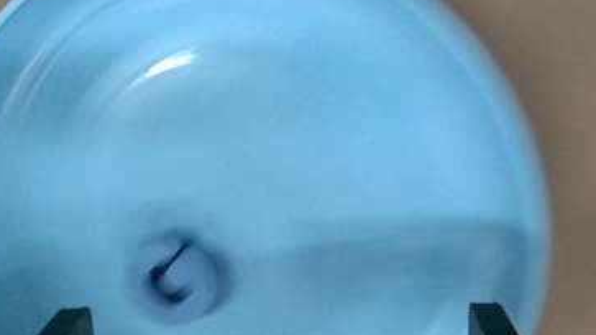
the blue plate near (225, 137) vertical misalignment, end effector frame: Up by 1.4 in.
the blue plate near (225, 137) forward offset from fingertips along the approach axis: 2.3 in.
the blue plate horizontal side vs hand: Left.
